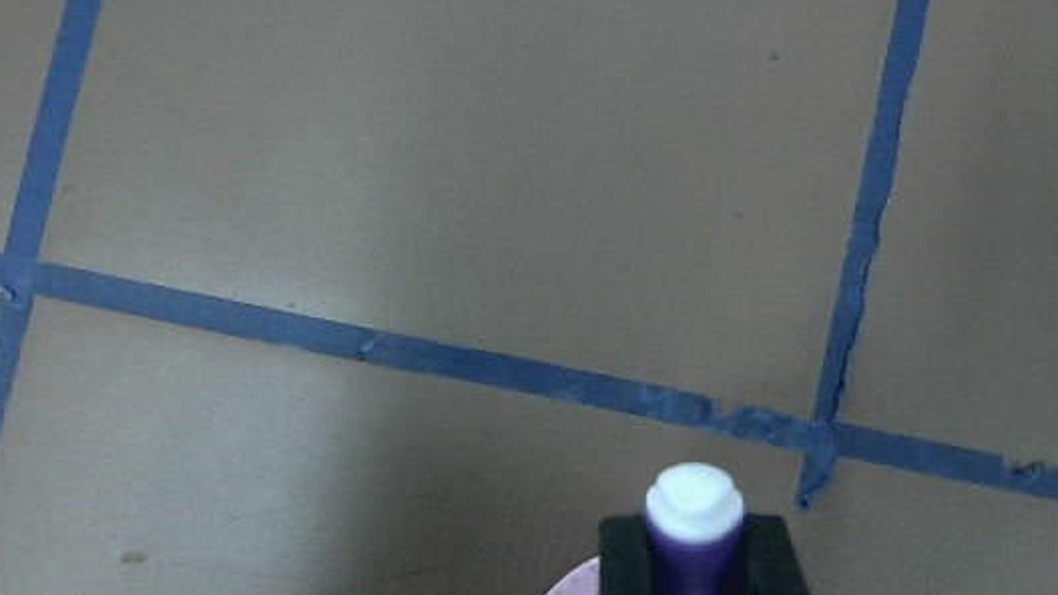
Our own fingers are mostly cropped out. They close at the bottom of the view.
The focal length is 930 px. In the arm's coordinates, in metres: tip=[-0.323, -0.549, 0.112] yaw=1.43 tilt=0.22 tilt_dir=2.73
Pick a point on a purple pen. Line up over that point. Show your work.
Purple pen: at (691, 499)
Spot straight below the gripper: (692, 575)
Gap right in the picture ≈ -0.001 m
Gap up in the picture ≈ 0.014 m
Picture right, in the arm's axes = (cos(yaw), sin(yaw)) = (cos(1.43), sin(1.43)) = (0.140, 0.990)
Picture up, in the arm's axes = (-sin(yaw), cos(yaw)) = (-0.990, 0.140)
Move = gap right × picture right + gap up × picture up = -0.001 × (0.140, 0.990) + 0.014 × (-0.990, 0.140) = (-0.014, 0.001) m
New position = tip + move = (-0.323, -0.549) + (-0.014, 0.001) = (-0.337, -0.548) m
Length of the move = √((-0.014)² + 0.001²) = 0.014 m
Lined up to begin with (within 0.02 m)? 0.014 < 0.02, so yes
